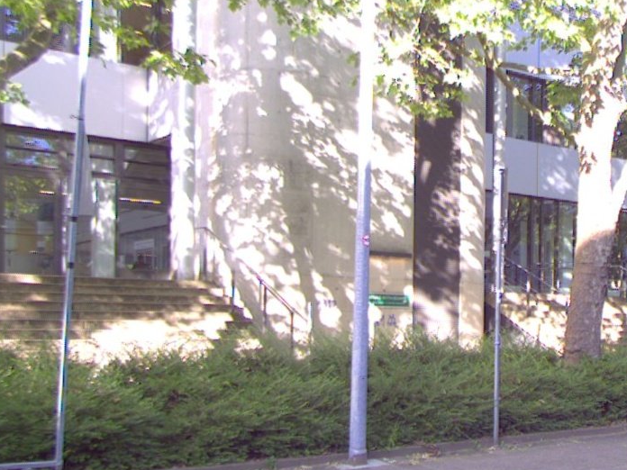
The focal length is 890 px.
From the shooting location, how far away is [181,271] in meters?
18.3

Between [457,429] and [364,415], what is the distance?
155 centimetres

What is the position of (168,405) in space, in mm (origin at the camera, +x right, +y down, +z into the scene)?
(-1470, 1697, 9487)

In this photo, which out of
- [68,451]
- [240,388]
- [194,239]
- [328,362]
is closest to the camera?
[68,451]

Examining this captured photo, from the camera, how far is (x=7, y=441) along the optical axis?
7.90 meters

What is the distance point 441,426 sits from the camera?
1016 cm

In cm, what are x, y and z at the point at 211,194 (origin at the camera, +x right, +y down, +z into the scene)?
(-199, -78, 1894)

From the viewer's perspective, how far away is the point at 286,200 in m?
18.5

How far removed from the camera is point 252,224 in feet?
60.5

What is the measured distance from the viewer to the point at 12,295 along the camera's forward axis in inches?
625

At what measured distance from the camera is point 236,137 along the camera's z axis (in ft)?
61.3

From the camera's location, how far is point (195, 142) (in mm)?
18740

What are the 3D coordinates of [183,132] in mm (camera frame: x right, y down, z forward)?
(-2453, -1893, 18500)

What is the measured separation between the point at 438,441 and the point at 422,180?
10.8 meters

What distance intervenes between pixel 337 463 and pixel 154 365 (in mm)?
2193

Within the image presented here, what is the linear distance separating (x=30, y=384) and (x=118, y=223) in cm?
1335

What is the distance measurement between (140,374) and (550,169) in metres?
21.6

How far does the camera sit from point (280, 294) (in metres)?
18.3

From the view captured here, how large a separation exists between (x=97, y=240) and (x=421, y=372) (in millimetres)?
13242

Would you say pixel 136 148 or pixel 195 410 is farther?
pixel 136 148

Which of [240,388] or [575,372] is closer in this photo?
[240,388]

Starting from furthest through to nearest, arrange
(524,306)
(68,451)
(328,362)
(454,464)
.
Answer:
(524,306) → (328,362) → (454,464) → (68,451)

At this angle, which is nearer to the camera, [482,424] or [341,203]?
[482,424]
